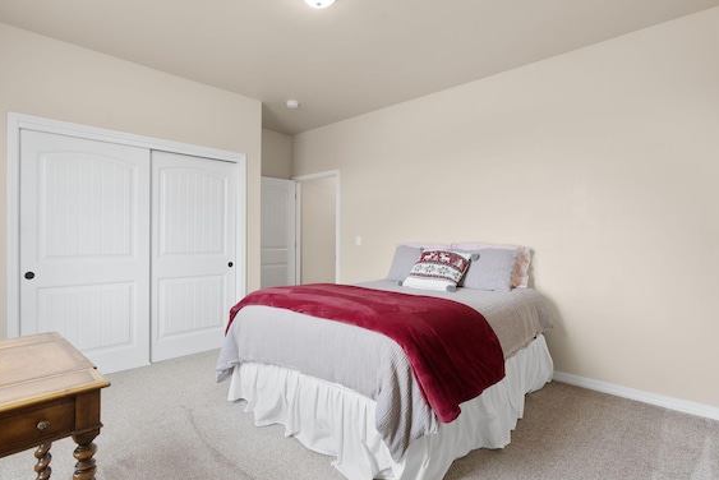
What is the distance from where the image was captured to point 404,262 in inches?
138

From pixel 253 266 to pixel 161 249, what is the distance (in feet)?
3.00

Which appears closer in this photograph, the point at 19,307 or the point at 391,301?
the point at 391,301

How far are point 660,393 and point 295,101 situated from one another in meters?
3.94

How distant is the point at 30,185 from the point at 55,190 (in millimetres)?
152

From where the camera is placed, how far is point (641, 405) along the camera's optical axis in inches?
103

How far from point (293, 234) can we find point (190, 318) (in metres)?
1.99

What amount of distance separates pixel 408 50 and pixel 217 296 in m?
2.89

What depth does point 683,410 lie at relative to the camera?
8.30 feet

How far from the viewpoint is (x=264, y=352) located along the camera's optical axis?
2.32 m

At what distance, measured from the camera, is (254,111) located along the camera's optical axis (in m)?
4.06

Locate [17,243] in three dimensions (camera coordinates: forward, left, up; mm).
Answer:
(2731, 2424, -21)

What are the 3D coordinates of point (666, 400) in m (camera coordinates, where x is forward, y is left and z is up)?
(2.60, -2.04, -1.06)

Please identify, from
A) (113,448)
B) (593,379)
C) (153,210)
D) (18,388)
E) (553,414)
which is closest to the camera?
(18,388)

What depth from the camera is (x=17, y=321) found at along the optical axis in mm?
2747

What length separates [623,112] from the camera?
274cm

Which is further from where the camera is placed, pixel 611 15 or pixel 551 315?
pixel 551 315

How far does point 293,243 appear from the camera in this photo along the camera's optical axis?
5403 mm

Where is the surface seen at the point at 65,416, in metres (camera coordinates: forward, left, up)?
(1.04, 0.79, -0.47)

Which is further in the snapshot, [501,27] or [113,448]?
[501,27]

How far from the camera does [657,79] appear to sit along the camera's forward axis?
261 centimetres

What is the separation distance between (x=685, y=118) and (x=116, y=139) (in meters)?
4.18

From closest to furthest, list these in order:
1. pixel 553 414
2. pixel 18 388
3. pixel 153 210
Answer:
pixel 18 388 < pixel 553 414 < pixel 153 210
